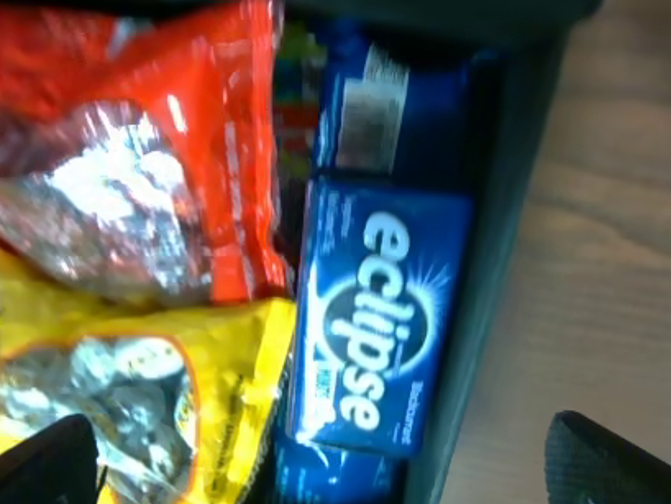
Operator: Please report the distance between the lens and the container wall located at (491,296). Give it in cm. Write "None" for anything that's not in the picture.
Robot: 11.9
